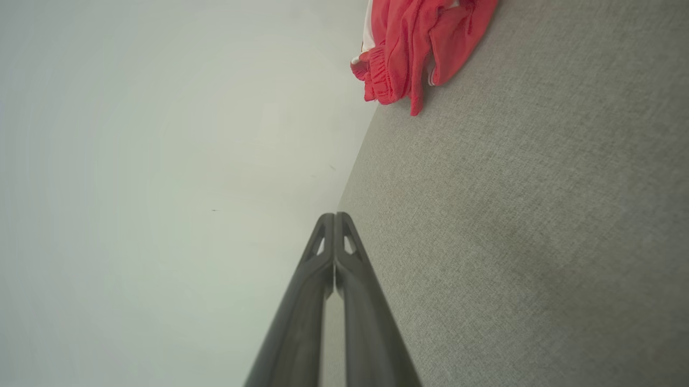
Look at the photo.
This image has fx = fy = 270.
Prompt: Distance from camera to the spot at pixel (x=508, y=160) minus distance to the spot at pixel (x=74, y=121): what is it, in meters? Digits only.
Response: -0.353

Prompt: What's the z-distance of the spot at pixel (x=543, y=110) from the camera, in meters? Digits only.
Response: 0.152

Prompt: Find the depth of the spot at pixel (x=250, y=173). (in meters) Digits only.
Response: 0.619

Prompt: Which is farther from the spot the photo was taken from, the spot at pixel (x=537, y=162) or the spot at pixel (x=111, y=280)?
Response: spot at pixel (x=111, y=280)

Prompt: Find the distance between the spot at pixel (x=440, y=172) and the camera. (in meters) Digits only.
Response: 0.230

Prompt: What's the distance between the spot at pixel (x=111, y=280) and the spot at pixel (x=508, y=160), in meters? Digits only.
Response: 0.866

